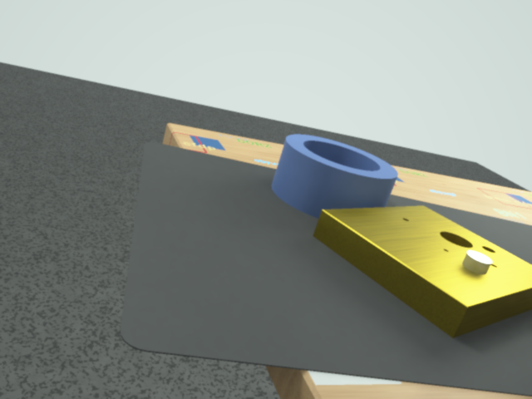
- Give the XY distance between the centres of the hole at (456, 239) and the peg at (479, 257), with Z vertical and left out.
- approx. 5.3 centimetres
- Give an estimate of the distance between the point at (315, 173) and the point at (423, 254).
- approx. 11.8 centimetres
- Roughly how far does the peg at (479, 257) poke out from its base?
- approx. 0.9 centimetres
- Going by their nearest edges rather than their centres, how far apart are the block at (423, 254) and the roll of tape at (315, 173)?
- approx. 0.7 centimetres
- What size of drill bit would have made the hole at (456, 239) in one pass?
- approx. 2.8 centimetres
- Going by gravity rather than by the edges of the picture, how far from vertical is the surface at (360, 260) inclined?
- approx. 0 degrees
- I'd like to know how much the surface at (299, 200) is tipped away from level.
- approx. 90 degrees
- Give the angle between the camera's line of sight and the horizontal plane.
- approx. 20 degrees
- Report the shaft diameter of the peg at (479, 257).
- approx. 1.8 centimetres
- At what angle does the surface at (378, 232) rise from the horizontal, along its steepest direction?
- approx. 0 degrees
